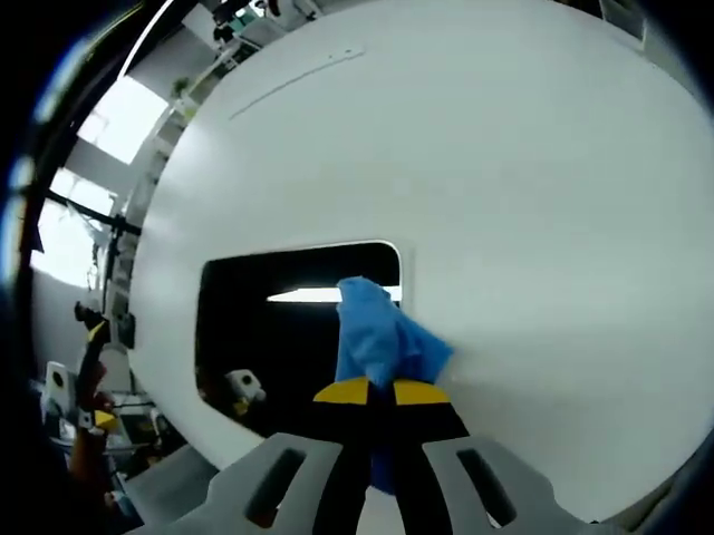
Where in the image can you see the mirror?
(268, 323)

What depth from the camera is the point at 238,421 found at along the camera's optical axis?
16.1 centimetres

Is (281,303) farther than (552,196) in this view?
Yes

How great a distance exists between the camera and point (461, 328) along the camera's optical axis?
0.12 meters

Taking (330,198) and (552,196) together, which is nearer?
(552,196)

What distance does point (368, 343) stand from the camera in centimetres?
10.6

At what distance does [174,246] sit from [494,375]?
44.2 centimetres

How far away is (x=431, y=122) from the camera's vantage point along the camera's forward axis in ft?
0.54

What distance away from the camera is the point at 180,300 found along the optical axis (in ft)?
0.80

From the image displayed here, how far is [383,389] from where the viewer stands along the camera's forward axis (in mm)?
96

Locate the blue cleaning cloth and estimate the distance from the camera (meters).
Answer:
[379,334], 0.106 meters

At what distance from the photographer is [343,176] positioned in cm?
18.0

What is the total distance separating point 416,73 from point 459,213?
18.8 centimetres

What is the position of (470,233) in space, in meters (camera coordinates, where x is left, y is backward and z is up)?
(-0.061, -0.134, 0.024)

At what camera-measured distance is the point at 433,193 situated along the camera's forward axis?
148mm

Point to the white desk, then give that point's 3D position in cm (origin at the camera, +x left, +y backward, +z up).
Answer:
(536,223), at (-10.4, -11.9, 3.1)

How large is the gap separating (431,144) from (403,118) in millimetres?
44

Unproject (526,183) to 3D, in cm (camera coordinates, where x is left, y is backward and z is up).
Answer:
(-10.5, -12.6, 6.0)

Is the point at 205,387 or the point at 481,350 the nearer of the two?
the point at 481,350

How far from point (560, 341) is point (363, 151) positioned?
20.1 cm
